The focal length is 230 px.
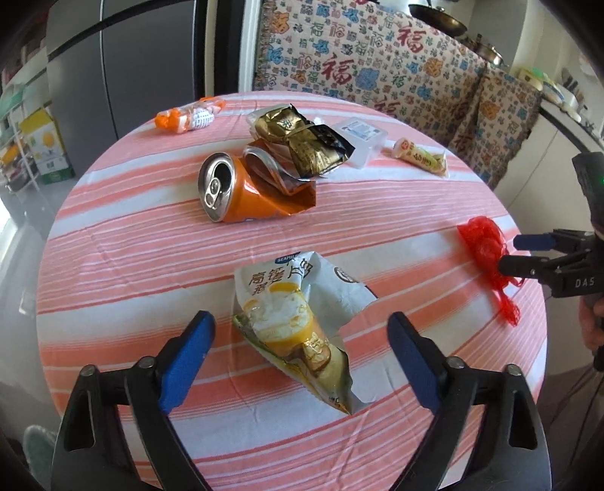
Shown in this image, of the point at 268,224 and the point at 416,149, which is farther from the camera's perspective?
the point at 416,149

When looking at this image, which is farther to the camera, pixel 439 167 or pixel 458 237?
pixel 439 167

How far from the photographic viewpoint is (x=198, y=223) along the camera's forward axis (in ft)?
0.555

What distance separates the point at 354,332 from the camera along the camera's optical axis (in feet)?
0.452

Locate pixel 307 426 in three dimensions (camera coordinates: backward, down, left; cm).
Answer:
(-10.1, 9.5, -0.4)

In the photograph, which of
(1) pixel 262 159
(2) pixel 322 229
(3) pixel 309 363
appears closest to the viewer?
(3) pixel 309 363

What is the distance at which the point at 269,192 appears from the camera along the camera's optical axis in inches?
6.52

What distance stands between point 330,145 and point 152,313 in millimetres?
175

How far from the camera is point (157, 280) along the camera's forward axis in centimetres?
13.6

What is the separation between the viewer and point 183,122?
0.233m

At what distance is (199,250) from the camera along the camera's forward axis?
0.510ft

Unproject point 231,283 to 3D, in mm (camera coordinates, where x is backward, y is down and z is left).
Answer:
(-145, 20, 44)

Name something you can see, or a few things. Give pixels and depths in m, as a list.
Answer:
- striped tablecloth [151,264]: 0.142 m
- crushed orange can [241,193]: 0.150 m
- red bag [487,249]: 0.178 m

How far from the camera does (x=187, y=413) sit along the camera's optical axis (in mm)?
94

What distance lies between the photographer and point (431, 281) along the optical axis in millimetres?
169

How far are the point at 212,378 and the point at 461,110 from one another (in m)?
1.241

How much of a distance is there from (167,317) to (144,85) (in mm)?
933

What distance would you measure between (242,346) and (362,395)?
76 millimetres
